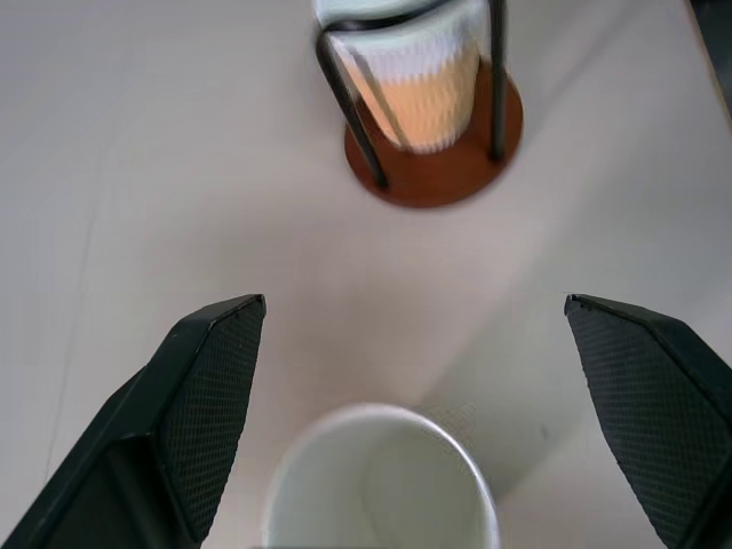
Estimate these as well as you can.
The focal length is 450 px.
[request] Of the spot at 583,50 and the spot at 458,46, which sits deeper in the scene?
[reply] spot at 583,50
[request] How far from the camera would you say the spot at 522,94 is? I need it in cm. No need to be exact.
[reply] 26
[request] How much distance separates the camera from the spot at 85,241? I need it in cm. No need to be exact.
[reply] 32
